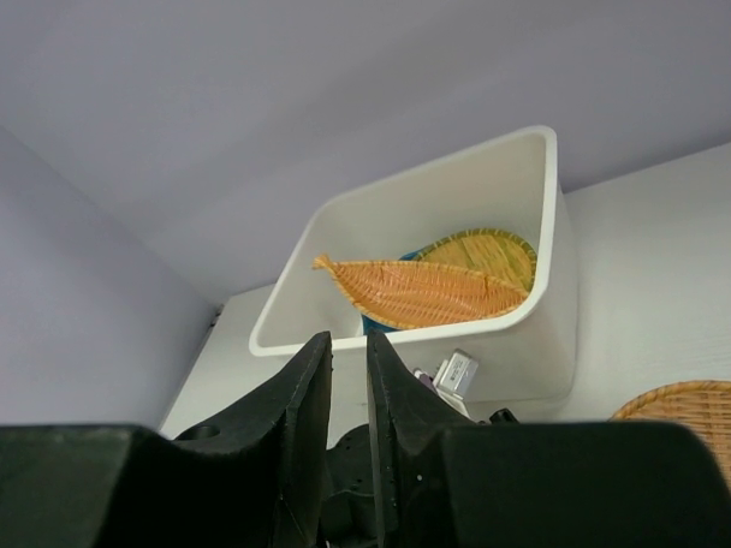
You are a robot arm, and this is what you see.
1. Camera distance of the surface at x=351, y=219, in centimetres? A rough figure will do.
68 centimetres from the camera.
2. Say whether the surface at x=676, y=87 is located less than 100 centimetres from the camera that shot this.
yes
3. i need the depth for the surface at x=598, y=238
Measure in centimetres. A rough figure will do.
Estimated at 57 centimetres.
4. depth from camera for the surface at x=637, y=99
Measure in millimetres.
569 millimetres.
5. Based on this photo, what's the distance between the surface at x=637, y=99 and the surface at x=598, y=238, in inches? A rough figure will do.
7 inches or so.
